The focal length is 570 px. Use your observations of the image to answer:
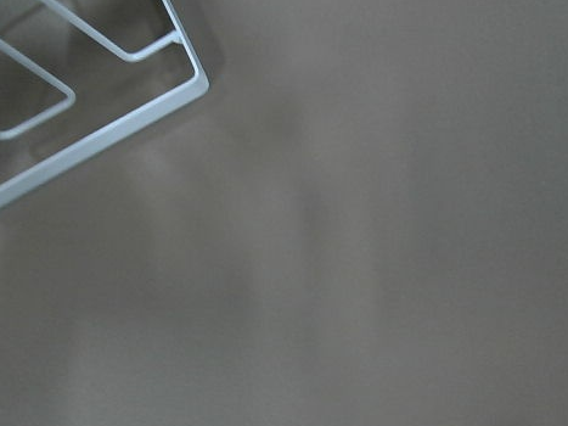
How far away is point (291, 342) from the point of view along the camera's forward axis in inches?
9.19

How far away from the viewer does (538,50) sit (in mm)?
235

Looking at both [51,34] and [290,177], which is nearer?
[290,177]

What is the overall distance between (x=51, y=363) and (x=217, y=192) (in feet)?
0.34

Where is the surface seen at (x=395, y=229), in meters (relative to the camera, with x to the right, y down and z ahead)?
(0.046, 0.007, 0.233)

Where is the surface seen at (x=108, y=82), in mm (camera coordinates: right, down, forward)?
(-85, -64, 273)

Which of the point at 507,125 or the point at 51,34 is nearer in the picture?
the point at 507,125

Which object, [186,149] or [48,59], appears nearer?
[186,149]

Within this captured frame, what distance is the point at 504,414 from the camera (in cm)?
21.3

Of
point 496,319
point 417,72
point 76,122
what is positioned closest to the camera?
point 496,319

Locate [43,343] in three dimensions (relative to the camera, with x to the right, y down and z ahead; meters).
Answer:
(-0.108, 0.059, 0.255)

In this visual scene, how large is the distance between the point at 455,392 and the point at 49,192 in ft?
0.66

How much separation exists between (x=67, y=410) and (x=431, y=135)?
196 millimetres

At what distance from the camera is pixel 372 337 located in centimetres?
22.7

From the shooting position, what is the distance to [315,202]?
0.24 meters

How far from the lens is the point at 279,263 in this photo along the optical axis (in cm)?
24.1

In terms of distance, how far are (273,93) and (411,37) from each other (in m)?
0.07

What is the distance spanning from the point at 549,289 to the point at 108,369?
0.18 meters

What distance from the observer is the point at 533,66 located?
0.23 meters

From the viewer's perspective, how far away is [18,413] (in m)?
0.25

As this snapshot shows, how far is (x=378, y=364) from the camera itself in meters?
0.23

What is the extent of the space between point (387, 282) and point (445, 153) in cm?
5.9

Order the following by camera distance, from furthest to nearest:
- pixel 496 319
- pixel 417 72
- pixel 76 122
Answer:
pixel 76 122, pixel 417 72, pixel 496 319
